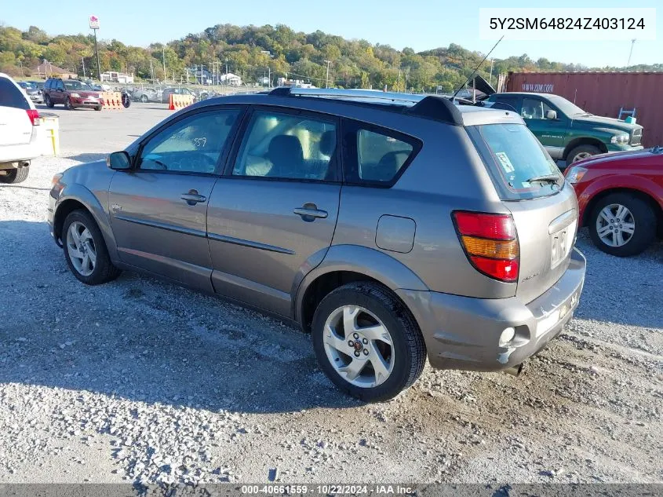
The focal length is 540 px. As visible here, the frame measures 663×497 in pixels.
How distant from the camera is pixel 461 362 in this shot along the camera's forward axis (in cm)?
287

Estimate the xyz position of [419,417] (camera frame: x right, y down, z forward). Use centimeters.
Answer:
(50, 97, 308)

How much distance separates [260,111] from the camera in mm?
3664

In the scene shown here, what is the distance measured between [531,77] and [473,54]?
1129 cm

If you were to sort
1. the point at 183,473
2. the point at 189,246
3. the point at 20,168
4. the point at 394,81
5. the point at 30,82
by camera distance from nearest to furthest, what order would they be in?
the point at 183,473, the point at 189,246, the point at 20,168, the point at 30,82, the point at 394,81

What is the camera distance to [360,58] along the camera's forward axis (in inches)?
3140

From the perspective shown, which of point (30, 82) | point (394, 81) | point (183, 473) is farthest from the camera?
point (394, 81)

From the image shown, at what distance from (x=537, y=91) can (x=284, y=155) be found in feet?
53.3

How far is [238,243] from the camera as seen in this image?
356cm

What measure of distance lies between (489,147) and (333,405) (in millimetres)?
1725

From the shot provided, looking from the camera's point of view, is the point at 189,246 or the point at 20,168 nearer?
the point at 189,246

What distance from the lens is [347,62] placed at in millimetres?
77375

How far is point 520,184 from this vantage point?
3.00 m

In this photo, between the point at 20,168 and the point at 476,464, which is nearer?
the point at 476,464

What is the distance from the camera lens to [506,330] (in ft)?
8.95

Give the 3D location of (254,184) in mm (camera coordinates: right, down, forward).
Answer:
(-502, -420, 3506)

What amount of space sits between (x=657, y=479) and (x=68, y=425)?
301 centimetres

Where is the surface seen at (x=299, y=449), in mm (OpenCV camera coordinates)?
(-166, 1034, 2764)

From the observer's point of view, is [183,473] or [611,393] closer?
[183,473]

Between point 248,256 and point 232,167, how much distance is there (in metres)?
0.63

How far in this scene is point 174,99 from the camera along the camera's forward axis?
34.9 metres

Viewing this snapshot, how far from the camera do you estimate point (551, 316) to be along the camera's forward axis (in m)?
2.98

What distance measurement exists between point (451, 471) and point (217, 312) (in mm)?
2365
